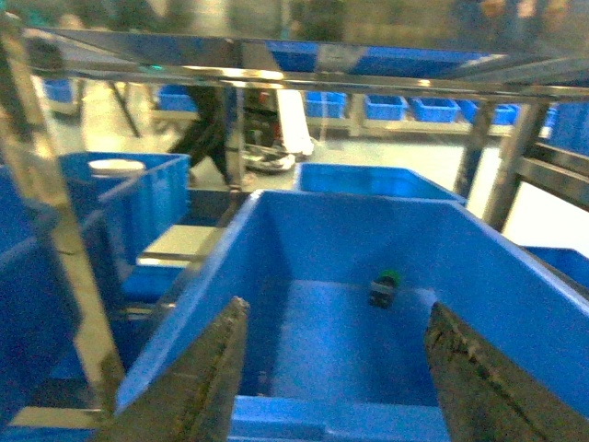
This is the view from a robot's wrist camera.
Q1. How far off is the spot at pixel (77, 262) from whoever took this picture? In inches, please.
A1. 11.9 inches.

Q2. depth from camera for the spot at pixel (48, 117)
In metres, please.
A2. 0.244 metres.

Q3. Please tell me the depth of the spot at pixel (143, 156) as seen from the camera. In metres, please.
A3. 1.071 metres.

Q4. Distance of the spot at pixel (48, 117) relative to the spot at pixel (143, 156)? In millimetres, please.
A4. 888 millimetres.

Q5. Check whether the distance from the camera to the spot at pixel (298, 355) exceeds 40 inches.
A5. No.

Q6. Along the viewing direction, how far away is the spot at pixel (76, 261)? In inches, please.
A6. 11.8 inches.

